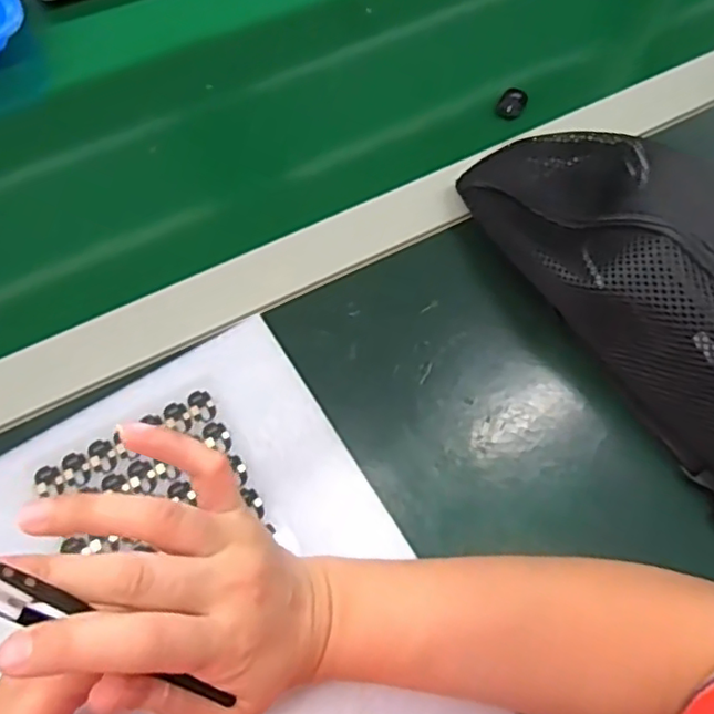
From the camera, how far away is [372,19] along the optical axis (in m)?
0.857

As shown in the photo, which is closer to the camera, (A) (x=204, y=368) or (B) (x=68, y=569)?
(B) (x=68, y=569)

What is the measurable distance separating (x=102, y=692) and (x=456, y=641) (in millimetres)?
155

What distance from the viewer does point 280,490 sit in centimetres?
37.9

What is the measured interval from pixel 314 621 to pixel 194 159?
71.2 centimetres

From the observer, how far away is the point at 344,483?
382mm

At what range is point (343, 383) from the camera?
40.3 cm

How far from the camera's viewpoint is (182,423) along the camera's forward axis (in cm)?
38.8

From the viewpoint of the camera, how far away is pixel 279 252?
432 millimetres

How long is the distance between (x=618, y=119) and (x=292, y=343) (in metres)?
0.313

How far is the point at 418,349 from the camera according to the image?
42.4 cm

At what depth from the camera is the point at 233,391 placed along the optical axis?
393 mm

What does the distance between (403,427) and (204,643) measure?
18.0 cm

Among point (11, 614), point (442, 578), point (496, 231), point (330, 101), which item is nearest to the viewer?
point (11, 614)

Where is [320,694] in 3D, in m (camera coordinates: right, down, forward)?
(-0.018, 0.162, 0.348)

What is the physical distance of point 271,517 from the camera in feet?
1.231

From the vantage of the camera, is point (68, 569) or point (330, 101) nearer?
point (68, 569)

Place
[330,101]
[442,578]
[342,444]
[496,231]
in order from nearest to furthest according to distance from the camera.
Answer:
[442,578] < [342,444] < [496,231] < [330,101]

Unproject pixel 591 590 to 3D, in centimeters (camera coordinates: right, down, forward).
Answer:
(11.1, 10.9, 33.5)

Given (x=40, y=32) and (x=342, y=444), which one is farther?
(x=40, y=32)

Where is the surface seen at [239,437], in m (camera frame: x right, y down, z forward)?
(-0.066, 0.044, 0.386)

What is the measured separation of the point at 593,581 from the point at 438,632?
0.080 meters

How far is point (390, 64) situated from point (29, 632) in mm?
865
